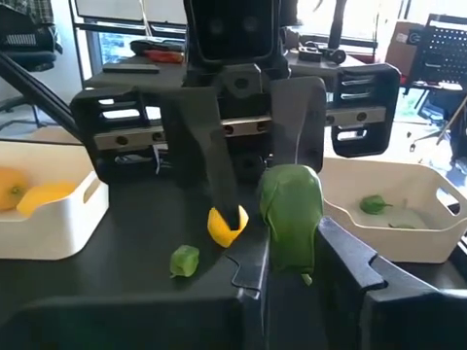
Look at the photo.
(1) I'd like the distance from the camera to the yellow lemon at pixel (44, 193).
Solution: 36.6 centimetres
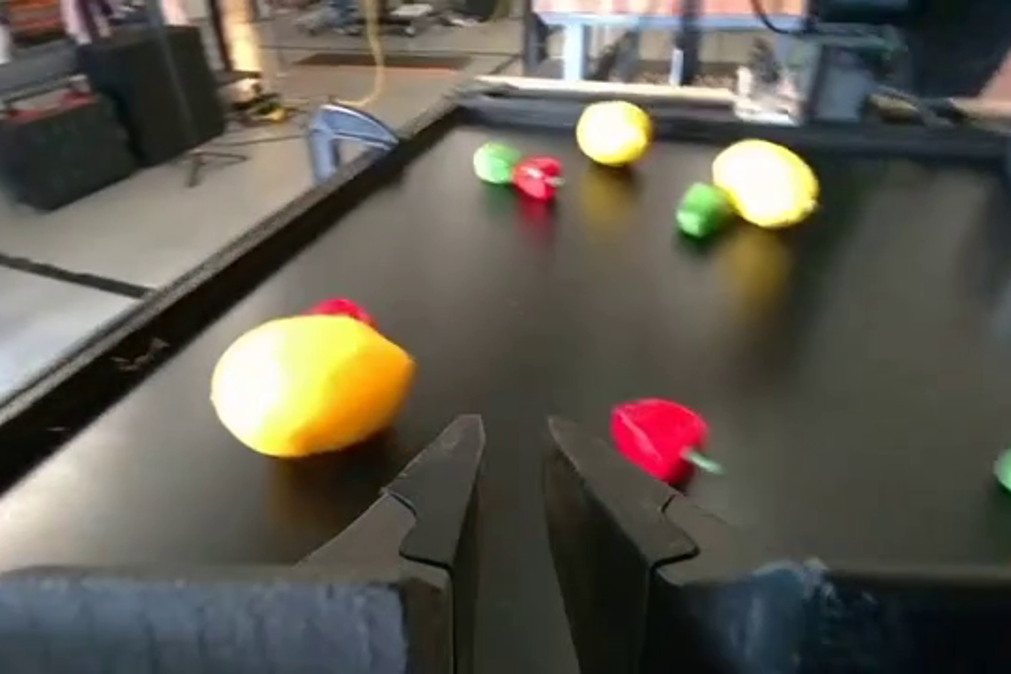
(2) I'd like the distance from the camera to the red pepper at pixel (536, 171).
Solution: 46.5 centimetres
